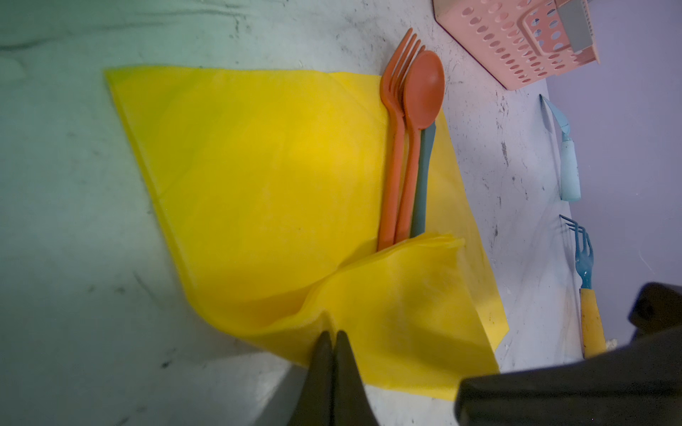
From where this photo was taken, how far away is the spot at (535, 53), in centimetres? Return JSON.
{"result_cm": 24.8}
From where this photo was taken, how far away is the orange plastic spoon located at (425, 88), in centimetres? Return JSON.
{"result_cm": 15.1}
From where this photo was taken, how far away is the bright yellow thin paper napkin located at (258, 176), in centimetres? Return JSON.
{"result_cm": 8.9}
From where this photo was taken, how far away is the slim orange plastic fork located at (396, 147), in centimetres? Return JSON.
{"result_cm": 13.8}
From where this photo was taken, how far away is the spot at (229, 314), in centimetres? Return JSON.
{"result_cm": 7.8}
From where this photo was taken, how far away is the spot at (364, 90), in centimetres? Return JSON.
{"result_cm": 13.4}
